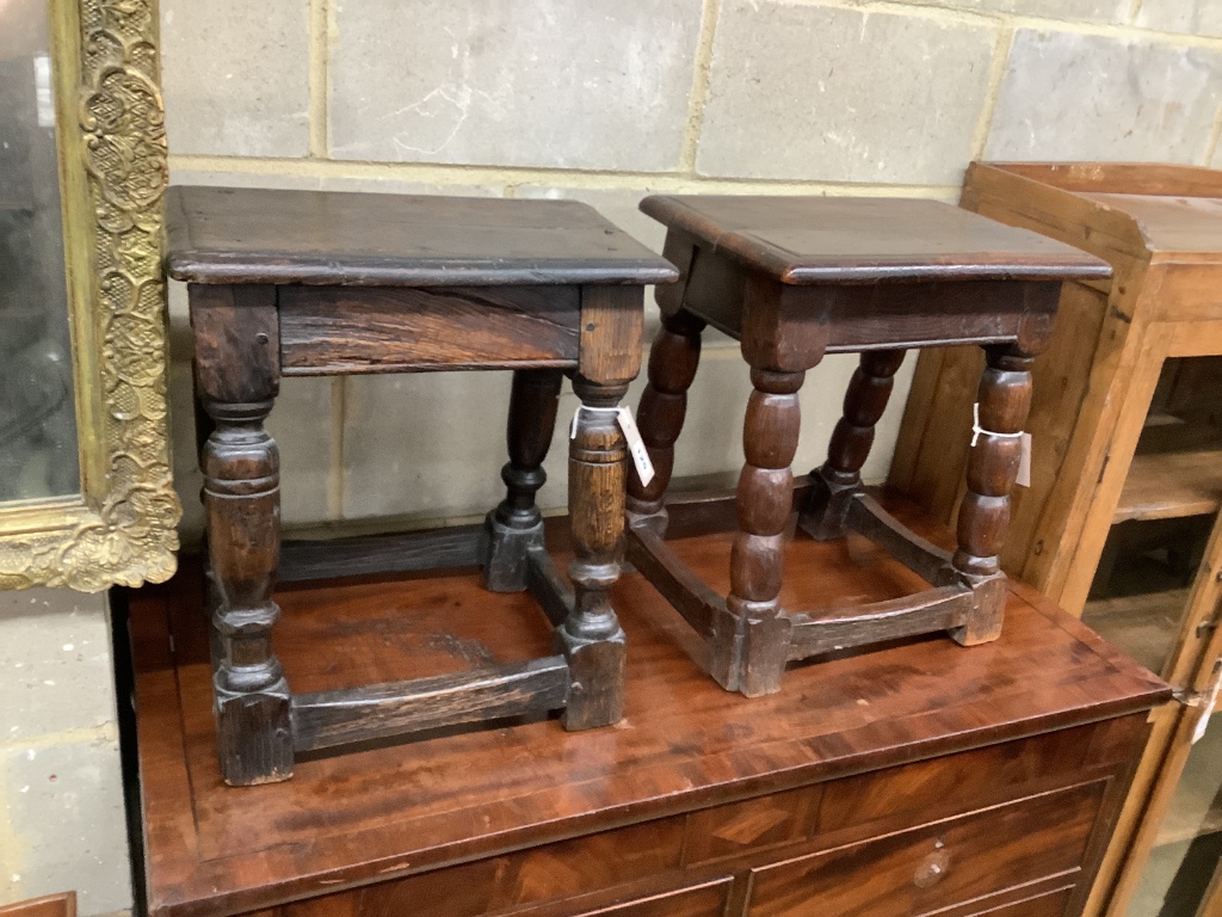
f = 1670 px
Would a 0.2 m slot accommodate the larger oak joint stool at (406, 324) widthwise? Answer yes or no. no
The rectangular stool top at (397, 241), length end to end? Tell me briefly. close to 0.46 m
